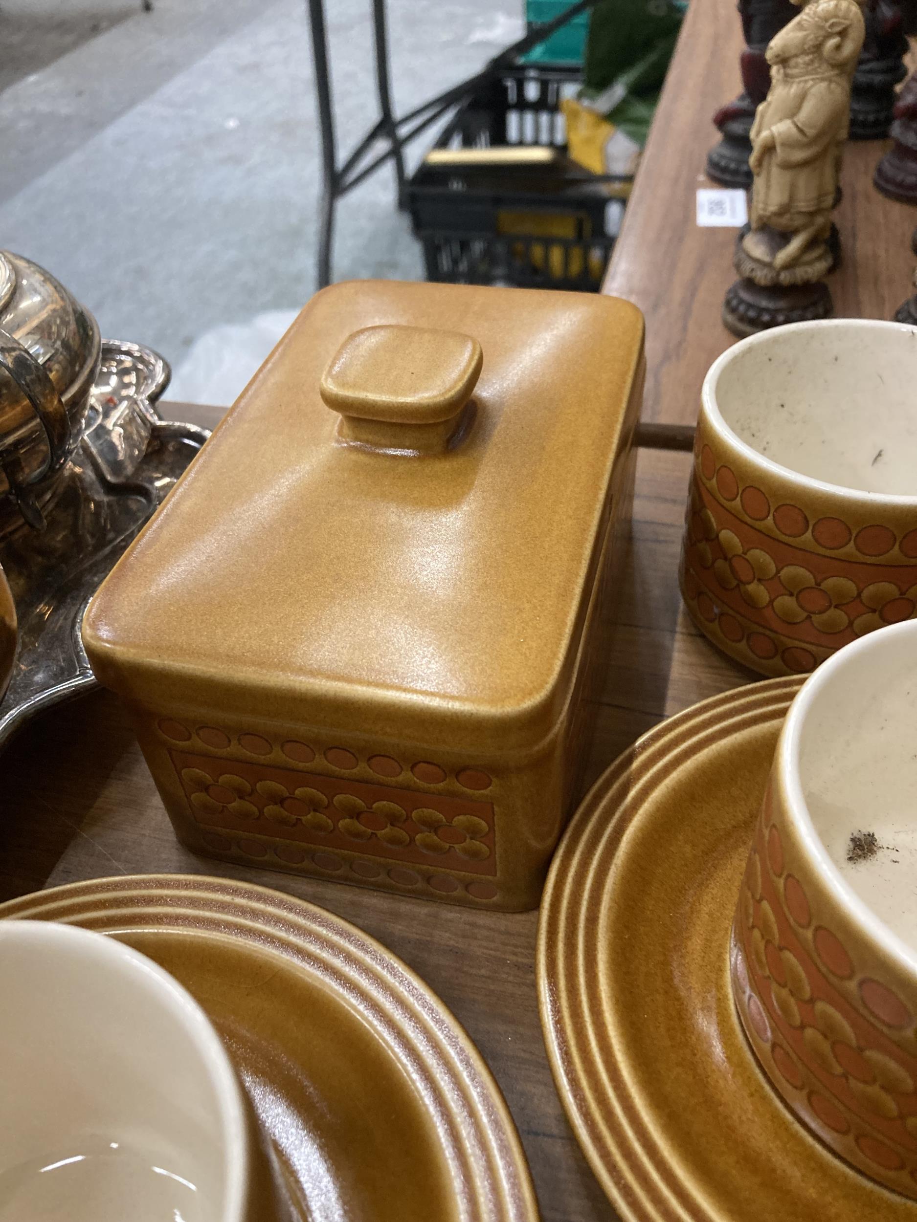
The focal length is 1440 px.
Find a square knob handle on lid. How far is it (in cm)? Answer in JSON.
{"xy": [402, 387], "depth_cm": 39.8}
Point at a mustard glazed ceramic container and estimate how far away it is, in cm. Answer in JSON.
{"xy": [387, 589], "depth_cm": 37.9}
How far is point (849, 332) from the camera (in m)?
0.43
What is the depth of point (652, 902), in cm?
38.7
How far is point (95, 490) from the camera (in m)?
0.47
